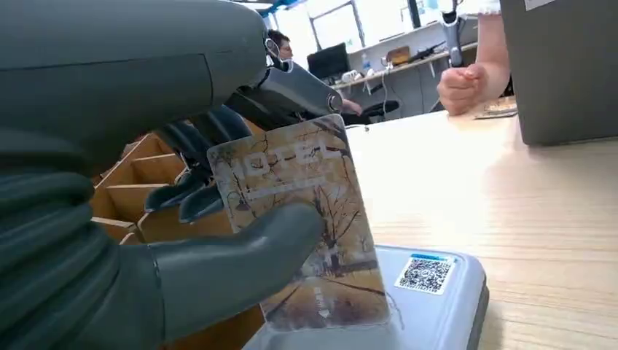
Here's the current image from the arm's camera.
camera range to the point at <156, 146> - 236 millimetres
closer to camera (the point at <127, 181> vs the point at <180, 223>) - The point at <180, 223>
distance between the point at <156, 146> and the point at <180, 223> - 117 millimetres
